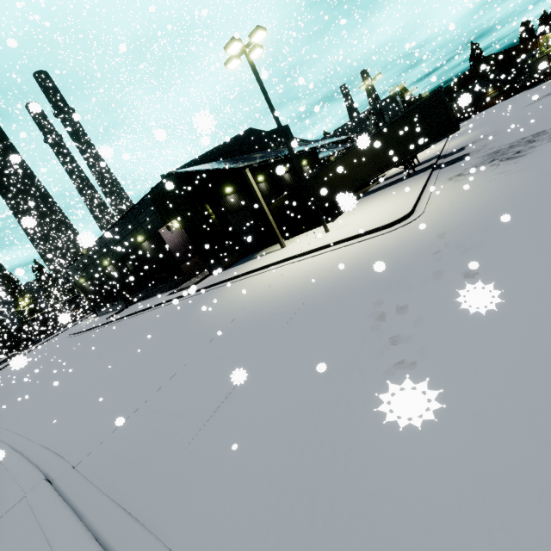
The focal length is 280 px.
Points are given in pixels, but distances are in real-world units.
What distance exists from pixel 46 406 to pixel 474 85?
302 ft

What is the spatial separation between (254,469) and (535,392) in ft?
11.2

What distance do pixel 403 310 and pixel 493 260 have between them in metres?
2.11

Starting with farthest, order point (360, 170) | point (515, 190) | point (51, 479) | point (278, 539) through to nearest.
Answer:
point (360, 170) → point (515, 190) → point (51, 479) → point (278, 539)

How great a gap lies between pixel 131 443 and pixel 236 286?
989 centimetres

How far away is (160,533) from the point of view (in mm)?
3473

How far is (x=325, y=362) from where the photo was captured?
5.09 m

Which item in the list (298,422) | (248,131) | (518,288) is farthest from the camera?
(248,131)

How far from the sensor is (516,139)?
51.3ft

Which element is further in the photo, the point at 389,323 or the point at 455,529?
the point at 389,323

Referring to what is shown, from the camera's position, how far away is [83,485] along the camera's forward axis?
507 centimetres

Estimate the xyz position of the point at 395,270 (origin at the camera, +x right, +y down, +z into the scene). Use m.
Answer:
(3.17, -0.12, 7.27)

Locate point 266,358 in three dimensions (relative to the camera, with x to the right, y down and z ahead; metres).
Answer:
(-0.21, 1.89, 6.28)

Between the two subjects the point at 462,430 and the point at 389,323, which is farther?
the point at 389,323

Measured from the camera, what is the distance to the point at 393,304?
581 centimetres

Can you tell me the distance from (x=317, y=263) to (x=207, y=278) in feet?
41.2

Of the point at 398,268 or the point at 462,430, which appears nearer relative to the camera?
the point at 462,430

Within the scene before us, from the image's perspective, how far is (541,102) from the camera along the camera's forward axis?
25.6 metres

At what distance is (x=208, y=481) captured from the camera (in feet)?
12.7

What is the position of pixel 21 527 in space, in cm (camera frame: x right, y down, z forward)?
(-415, 411, 449)

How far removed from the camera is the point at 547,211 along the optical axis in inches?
248

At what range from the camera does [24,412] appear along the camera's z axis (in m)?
12.0

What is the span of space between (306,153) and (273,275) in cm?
2756
